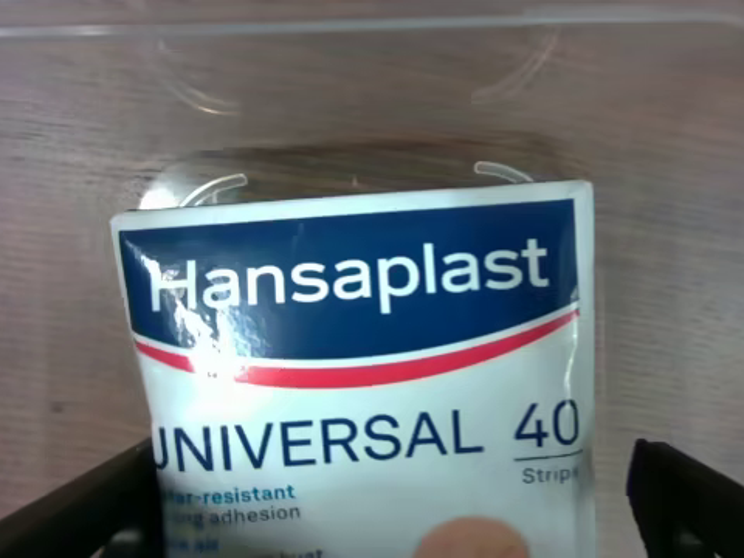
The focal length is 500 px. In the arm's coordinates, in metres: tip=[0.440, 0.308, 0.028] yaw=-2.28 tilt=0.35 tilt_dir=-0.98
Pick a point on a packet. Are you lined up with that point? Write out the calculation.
Packet: pixel (361, 326)
Going straight down, the gripper lands at: (416, 461)
Offset right in the image ≈ -0.010 m
Offset up in the image ≈ 0.028 m
Image right, in the arm's axes = (cos(yaw), sin(yaw)) = (cos(-2.28), sin(-2.28)) = (-0.651, -0.759)
Image up, in the arm's axes = (-sin(yaw), cos(yaw)) = (0.759, -0.651)
Move = offset right · image right + offset up · image up = -0.010 · (-0.651, -0.759) + 0.028 · (0.759, -0.651) = (0.028, -0.011) m
New position = tip + move = (0.440, 0.308) + (0.028, -0.011) = (0.468, 0.297) m
Distance to move = √(0.028² + (-0.011)²) = 0.030 m
Lined up (within 0.02 m)? 0.030 ≥ 0.02, so no
